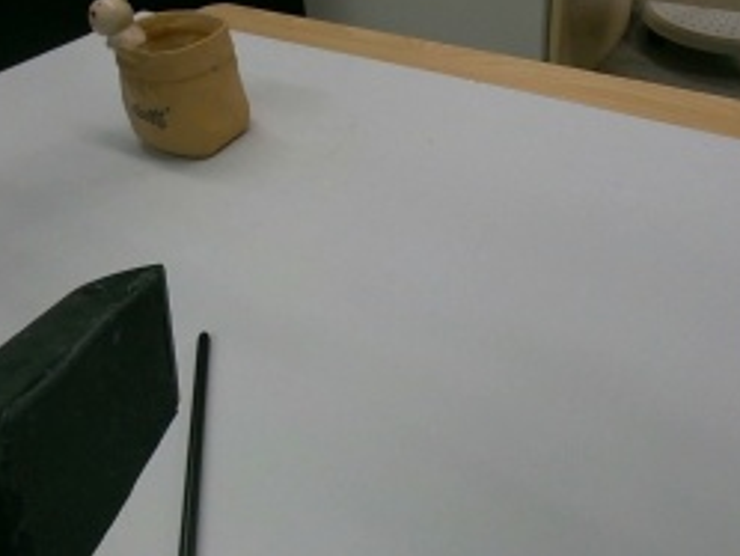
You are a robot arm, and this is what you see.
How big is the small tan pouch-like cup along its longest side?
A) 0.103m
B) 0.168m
A
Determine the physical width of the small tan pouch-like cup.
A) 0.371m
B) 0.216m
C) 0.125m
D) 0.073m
D
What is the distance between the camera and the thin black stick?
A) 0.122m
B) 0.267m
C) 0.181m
B
